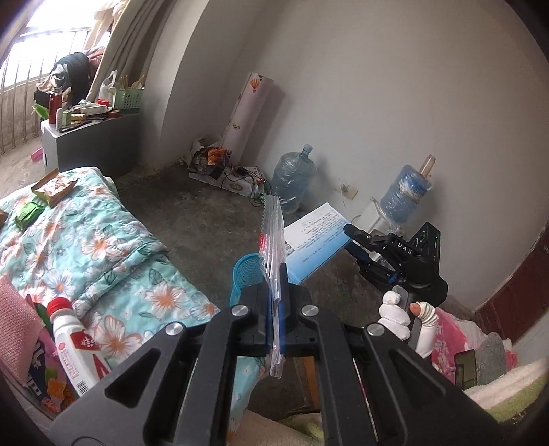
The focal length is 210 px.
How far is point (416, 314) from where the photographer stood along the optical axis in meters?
0.215

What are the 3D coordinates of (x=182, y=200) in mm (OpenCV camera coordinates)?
(-569, -107, 1185)

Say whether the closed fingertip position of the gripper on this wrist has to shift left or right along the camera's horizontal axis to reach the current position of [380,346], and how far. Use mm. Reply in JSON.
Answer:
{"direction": "right", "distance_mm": 37}

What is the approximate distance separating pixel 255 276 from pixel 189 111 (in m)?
1.172

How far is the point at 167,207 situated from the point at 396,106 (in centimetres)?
166.6

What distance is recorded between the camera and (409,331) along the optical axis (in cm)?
20.8

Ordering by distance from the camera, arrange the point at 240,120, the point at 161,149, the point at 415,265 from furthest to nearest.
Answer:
the point at 240,120, the point at 161,149, the point at 415,265

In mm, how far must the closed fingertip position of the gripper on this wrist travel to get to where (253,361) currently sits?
212

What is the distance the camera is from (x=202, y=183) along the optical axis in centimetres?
139.4

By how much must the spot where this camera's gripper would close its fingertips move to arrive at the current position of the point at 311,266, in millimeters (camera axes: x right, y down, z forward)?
(47, 30, 141)

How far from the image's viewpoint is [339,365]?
5.1 cm

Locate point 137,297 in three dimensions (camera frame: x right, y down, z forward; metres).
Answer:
(-0.201, 0.115, 0.242)

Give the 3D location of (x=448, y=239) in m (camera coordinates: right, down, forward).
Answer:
(1.598, 0.198, 1.458)

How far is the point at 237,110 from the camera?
131.6 cm

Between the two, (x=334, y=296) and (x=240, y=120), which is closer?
(x=334, y=296)

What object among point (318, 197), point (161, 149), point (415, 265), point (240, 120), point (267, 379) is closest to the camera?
point (415, 265)

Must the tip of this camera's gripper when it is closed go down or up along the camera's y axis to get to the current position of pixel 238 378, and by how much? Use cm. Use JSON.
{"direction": "down", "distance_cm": 18.2}

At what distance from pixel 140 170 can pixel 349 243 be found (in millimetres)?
1423

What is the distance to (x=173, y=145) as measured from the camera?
4.274 ft

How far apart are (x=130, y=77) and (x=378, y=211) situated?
196.8cm

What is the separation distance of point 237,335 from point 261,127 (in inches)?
65.40

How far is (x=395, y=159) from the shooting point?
136.5 cm

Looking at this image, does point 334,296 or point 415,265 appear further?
point 334,296

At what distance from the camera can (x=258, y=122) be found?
1.533 meters

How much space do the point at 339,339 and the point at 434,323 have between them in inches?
10.46

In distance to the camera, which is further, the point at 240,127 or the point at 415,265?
the point at 240,127

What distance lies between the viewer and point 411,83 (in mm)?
1068
